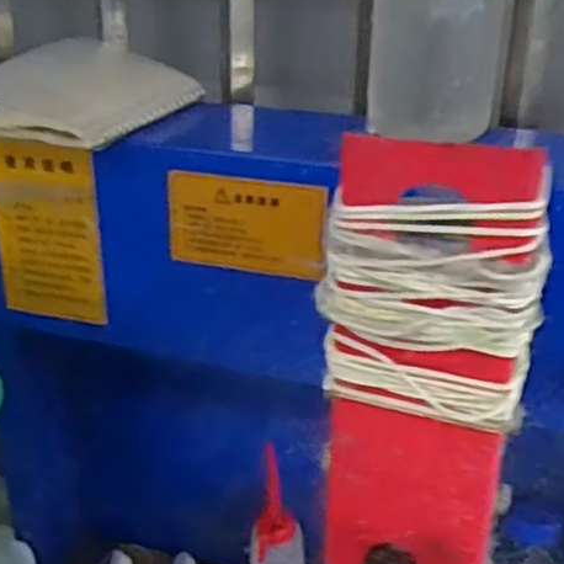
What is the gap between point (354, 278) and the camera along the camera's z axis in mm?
250

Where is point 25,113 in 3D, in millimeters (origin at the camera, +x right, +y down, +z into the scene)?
(-157, -103, 468)

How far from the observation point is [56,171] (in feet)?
1.62

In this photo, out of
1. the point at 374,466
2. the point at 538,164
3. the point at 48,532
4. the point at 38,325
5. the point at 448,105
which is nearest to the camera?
the point at 538,164

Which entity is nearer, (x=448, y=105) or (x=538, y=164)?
(x=538, y=164)

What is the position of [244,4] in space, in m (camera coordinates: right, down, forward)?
(-0.026, -0.195, 0.539)

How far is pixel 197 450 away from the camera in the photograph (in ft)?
2.44

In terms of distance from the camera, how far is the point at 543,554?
575 mm

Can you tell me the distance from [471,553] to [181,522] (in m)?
0.50

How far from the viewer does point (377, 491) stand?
285mm

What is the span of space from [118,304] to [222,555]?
1.142 ft

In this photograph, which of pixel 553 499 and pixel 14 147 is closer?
pixel 14 147

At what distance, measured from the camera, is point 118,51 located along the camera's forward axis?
57.0 centimetres

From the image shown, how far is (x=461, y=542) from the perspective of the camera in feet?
0.93

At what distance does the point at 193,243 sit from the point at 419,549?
25.6 cm

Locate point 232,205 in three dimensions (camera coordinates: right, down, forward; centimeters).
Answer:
(-3.0, -4.7, 47.1)

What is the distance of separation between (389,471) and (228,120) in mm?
357

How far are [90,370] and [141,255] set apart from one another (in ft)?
0.60

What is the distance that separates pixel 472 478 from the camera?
271 mm

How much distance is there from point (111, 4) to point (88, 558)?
472 millimetres

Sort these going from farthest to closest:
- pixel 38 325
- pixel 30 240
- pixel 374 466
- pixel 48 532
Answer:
pixel 48 532 → pixel 38 325 → pixel 30 240 → pixel 374 466

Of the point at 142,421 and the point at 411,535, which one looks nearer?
the point at 411,535

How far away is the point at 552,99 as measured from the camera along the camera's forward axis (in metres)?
0.61
